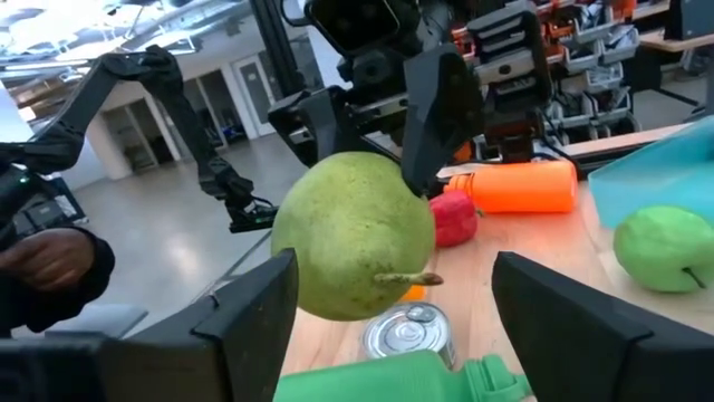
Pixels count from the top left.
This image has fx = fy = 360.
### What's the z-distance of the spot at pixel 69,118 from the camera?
The camera is 57.6 centimetres from the spot at pixel 69,118.

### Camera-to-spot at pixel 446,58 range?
The spot at pixel 446,58 sits about 18.8 centimetres away.

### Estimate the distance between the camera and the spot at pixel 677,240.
About 30.3 centimetres from the camera.

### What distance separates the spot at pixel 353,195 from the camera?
14.3 centimetres or so.

